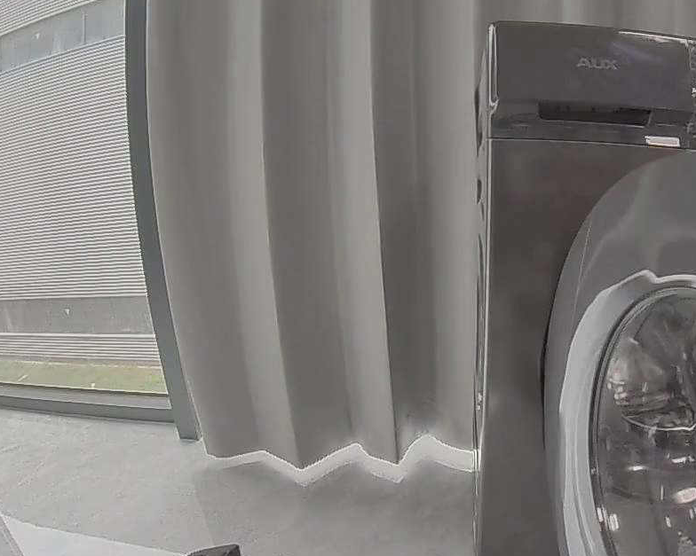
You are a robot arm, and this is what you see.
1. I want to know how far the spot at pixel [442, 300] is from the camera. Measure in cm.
92.7
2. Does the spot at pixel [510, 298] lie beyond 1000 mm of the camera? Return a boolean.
False
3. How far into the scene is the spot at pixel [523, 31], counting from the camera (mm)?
416
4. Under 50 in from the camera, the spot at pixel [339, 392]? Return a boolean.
True
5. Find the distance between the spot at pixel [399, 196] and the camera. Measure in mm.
885
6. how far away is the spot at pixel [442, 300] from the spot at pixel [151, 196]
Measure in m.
0.701
